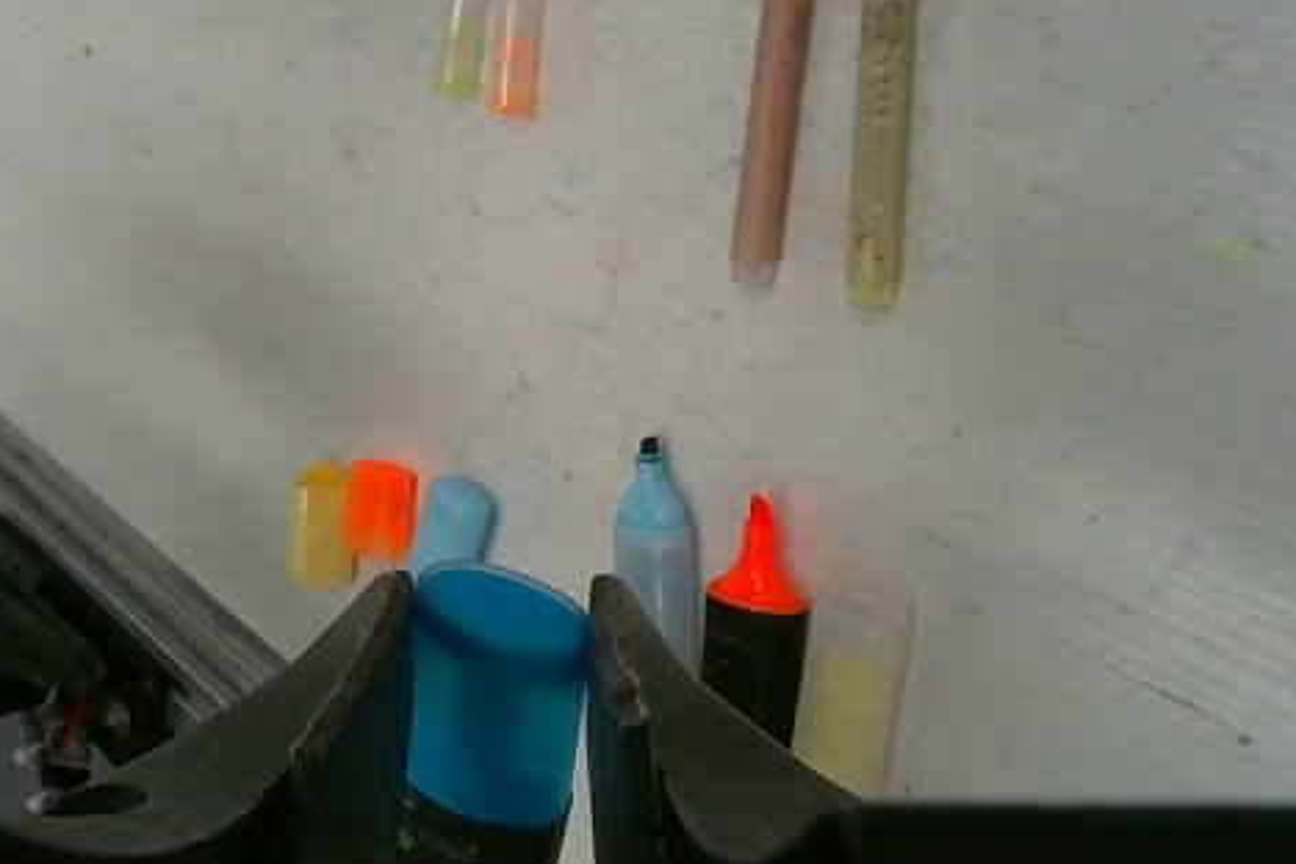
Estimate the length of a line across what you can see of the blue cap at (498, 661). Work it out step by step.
Actual size: about 3.6 cm
Endpoints: (493, 823), (502, 571)
Size in the image = sqrt((502 - 493)^2 + (823 - 571)^2) = 252 px
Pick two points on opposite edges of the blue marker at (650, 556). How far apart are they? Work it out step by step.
Actual size: about 2.2 cm
Endpoints: (616, 556), (693, 556)
Size in the image = 693 - 616 = 77 px
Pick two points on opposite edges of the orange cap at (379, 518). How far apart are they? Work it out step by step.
Actual size: about 3.3 cm
Endpoints: (376, 557), (385, 463)
Size in the image = sqrt((385 - 376)^2 + (557 - 463)^2) = 94 px
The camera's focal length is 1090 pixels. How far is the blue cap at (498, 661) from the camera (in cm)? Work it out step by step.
Depth = focal length * actual size / size in the image = 1090 * 3.6 / 252 = 15.6 cm
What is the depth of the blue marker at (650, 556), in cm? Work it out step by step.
Depth = focal length * actual size / size in the image = 1090 * 2.2 / 77 = 31.1 cm
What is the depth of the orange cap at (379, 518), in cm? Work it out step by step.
Depth = focal length * actual size / size in the image = 1090 * 3.3 / 94 = 38.3 cm
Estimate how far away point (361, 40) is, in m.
0.370
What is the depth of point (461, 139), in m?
0.345
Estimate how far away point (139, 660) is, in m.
0.529
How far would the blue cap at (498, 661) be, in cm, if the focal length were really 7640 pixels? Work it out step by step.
Depth = focal length * actual size / size in the image = 7640 * 3.6 / 252 = 109.1 cm
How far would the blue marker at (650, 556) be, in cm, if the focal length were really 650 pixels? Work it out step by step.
Depth = focal length * actual size / size in the image = 650 * 2.2 / 77 = 18.6 cm
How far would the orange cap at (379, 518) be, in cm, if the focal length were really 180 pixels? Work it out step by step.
Depth = focal length * actual size / size in the image = 180 * 3.3 / 94 = 6.3 cm
